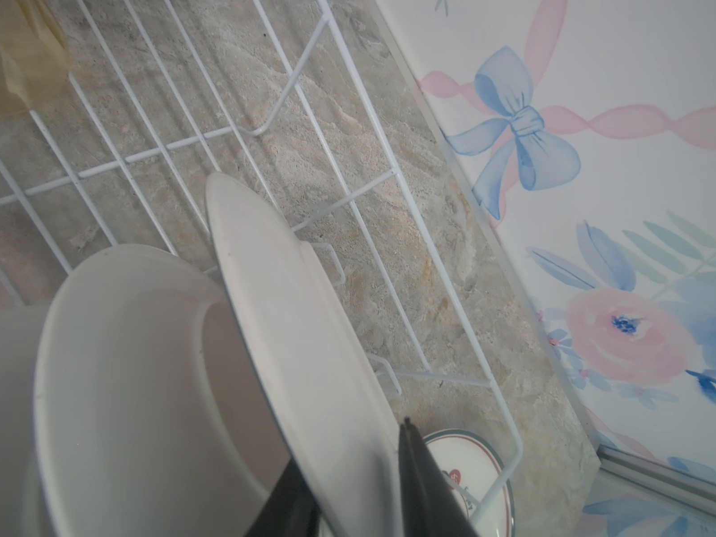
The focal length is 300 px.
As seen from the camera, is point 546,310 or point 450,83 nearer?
point 450,83

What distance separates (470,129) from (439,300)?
0.194 m

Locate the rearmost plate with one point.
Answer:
(290, 301)

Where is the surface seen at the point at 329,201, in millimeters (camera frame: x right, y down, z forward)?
(-27, -58, 281)

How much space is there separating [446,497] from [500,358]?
34.6cm

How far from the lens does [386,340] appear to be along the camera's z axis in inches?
11.64

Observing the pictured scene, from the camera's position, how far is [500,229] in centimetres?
40.0

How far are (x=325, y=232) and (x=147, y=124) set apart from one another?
0.149m

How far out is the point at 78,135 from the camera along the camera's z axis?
202 millimetres

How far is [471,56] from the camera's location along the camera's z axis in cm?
30.9

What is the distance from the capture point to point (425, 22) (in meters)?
0.322

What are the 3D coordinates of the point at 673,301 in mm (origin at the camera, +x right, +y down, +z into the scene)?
(323, 32, 303)

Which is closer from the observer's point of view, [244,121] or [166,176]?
[166,176]

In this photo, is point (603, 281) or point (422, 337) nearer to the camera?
point (422, 337)

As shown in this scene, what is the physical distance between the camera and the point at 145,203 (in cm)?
21.6

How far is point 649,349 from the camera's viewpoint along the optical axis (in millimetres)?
348

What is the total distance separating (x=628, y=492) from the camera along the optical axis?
0.446 meters

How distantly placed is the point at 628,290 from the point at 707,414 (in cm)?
17.0
